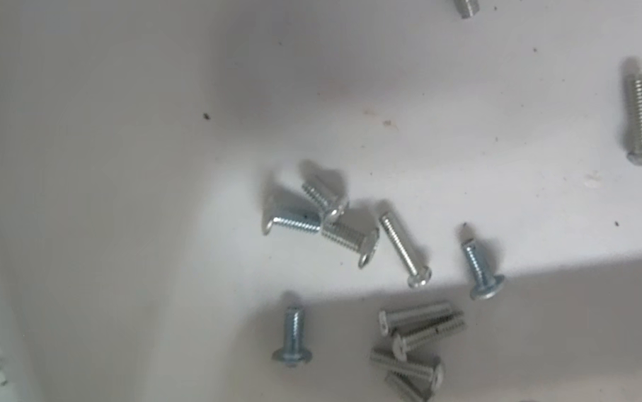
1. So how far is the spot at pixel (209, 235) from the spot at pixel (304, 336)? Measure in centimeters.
Approx. 4.0 cm
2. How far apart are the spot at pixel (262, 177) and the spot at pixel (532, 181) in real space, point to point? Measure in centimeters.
Approx. 7.6 cm
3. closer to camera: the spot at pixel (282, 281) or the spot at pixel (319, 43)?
The spot at pixel (319, 43)
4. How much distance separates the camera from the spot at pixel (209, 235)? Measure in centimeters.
Approx. 14.4 cm
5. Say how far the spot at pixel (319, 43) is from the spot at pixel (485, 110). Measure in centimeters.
Approx. 4.7 cm
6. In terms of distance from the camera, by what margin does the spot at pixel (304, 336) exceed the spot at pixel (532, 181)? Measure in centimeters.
Approx. 2.8 cm
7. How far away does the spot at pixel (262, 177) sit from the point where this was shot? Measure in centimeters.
Approx. 14.1 cm
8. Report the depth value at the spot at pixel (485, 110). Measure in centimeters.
Approx. 12.2 cm
